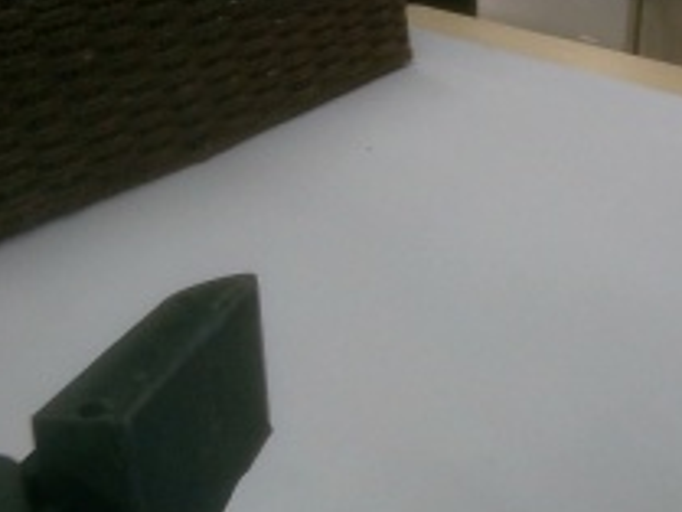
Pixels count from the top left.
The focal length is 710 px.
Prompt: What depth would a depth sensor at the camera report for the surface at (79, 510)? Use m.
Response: 0.07

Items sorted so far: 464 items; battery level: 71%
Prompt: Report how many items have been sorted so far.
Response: 464 items

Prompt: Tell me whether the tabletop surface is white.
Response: yes, it's white

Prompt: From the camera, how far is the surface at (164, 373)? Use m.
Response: 0.08

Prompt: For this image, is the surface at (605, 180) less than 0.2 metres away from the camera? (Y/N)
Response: N.

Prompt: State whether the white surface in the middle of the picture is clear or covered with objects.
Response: clear

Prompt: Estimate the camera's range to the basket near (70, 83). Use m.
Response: 0.39

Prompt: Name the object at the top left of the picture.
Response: a brown woven basket

